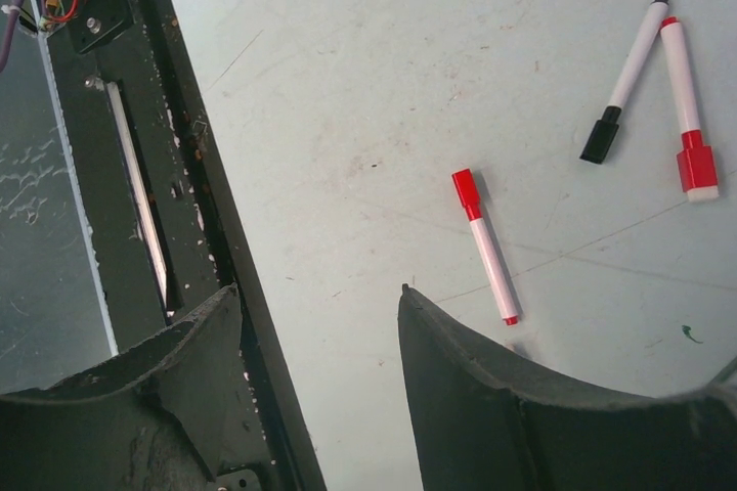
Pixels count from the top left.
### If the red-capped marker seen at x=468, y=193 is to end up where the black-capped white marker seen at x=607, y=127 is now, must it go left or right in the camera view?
Right.

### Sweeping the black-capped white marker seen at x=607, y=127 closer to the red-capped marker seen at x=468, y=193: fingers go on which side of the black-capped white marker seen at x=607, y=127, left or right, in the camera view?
Right.

